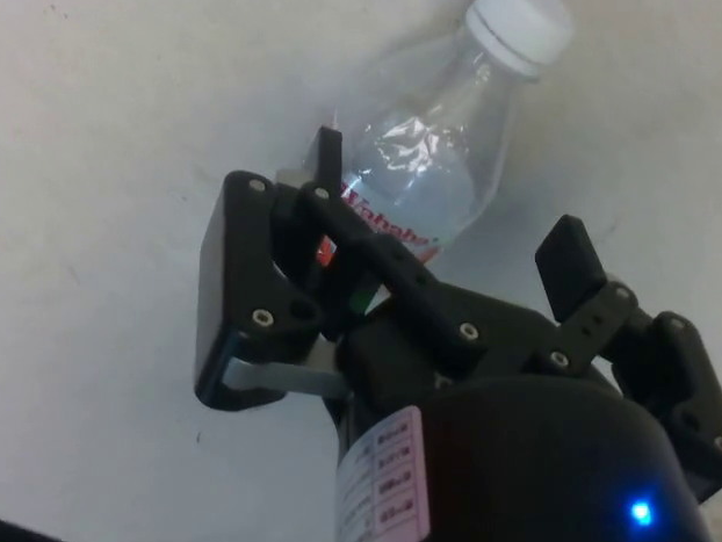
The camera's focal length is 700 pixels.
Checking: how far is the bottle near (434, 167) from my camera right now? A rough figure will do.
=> Its depth is about 9 in.
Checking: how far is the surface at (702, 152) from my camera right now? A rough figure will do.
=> Its depth is about 12 in.
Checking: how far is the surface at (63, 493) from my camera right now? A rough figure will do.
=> Its depth is about 21 in.
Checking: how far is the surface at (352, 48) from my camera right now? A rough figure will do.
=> Its depth is about 10 in.
